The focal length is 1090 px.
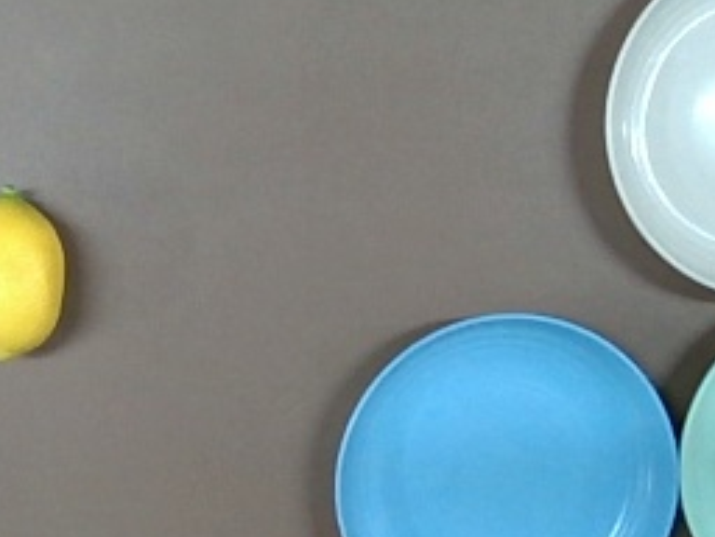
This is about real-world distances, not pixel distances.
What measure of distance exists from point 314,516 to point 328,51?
0.269 meters

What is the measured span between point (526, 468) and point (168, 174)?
0.880ft

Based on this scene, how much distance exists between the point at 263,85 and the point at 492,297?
17.9cm

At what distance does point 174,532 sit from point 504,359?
0.716ft

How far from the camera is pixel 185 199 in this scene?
2.027ft

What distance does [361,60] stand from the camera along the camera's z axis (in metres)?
0.624

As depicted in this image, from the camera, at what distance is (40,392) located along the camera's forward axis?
61.5cm

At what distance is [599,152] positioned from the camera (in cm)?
64.1

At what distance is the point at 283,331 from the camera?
0.628m

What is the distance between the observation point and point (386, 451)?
0.627 m

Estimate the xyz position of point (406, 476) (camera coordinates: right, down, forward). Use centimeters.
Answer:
(2.7, 12.2, 63.1)

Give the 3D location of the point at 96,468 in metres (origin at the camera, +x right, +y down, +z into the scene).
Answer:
(-0.154, 0.117, 0.620)

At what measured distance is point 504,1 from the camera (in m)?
0.630

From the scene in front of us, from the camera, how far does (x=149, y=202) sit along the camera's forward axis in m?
0.616

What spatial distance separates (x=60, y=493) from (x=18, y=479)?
26 millimetres

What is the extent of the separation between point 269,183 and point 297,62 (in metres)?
0.069

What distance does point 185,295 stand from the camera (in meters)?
0.621

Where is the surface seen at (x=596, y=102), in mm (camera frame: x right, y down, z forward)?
(134, -94, 639)
